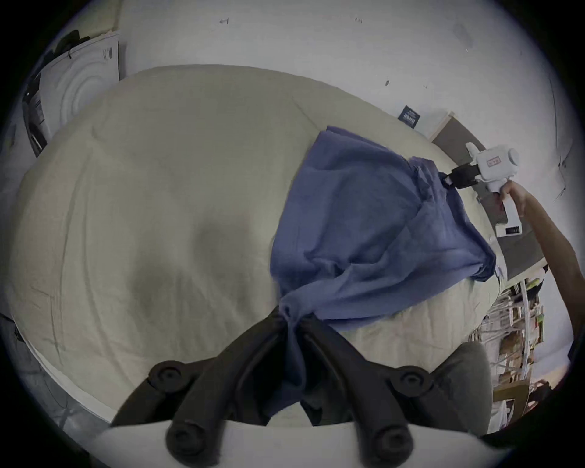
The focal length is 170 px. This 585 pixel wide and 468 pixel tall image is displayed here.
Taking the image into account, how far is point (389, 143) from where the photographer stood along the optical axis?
0.41m

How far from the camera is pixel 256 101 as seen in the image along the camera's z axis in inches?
11.63

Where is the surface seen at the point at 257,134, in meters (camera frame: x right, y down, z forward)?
(-0.053, -0.151, 0.231)

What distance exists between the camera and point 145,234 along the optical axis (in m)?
0.12

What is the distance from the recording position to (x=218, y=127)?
0.711ft

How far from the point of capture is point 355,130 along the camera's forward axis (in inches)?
14.12

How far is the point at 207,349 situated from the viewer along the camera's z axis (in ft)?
0.35

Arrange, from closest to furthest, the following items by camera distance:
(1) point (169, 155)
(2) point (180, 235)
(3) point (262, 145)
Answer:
(2) point (180, 235), (1) point (169, 155), (3) point (262, 145)

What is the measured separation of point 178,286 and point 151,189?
11.0 centimetres

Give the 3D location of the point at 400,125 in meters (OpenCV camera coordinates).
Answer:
(0.594, -0.604, 0.707)

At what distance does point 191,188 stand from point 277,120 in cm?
21.2

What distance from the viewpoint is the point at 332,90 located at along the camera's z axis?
63.5 centimetres

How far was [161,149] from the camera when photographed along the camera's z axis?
167 millimetres

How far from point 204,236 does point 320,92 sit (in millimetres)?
692

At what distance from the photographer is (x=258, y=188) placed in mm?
183

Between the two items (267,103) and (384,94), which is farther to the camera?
(384,94)

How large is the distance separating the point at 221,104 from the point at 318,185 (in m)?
0.26

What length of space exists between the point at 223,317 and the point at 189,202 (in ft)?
0.37

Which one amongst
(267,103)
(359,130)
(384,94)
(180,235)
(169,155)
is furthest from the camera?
(384,94)

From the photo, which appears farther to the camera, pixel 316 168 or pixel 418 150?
pixel 418 150

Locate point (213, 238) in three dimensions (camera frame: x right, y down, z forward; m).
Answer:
(-0.071, 0.003, 0.143)

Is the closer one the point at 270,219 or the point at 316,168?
the point at 270,219

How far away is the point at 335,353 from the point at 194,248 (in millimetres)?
132
